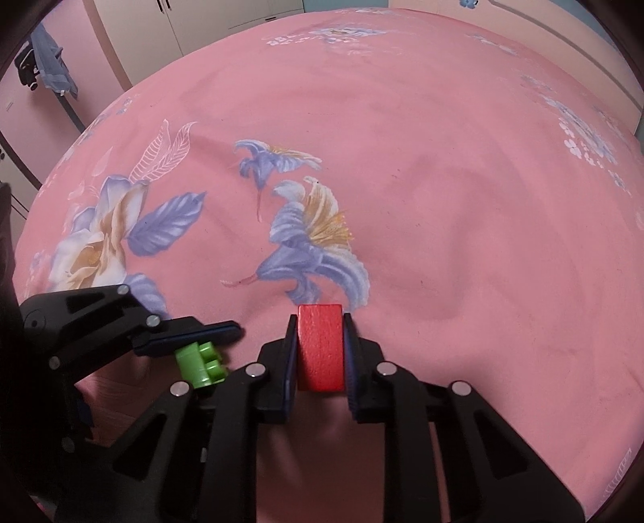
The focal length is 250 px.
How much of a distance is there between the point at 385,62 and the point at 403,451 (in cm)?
40.6

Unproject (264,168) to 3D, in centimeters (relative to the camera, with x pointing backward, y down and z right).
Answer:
(-14.9, -6.1, -3.6)

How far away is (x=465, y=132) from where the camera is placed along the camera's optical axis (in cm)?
17.2

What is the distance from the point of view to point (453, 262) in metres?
0.121

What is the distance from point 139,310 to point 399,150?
194 mm

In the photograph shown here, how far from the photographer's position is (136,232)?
0.155 meters

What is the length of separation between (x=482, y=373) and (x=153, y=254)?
0.694ft

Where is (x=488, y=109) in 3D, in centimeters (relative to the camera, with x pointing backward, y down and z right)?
(-19.5, -18.1, 19.9)

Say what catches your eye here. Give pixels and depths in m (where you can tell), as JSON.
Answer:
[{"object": "green brick", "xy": [201, 364], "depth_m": 0.098}, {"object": "hanging blue cloth", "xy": [50, 60]}, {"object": "red block", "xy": [320, 348], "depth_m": 0.099}]

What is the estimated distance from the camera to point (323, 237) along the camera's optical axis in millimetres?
128

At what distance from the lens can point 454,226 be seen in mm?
130

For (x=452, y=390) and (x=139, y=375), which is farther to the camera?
(x=139, y=375)

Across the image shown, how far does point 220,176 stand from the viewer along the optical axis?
0.525 feet

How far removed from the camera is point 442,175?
0.147 meters

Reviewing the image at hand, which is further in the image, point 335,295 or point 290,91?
point 290,91

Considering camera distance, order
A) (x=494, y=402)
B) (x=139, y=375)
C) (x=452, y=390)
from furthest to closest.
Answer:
1. (x=139, y=375)
2. (x=494, y=402)
3. (x=452, y=390)

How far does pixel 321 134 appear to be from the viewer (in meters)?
0.174

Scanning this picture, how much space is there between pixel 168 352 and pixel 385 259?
0.393ft
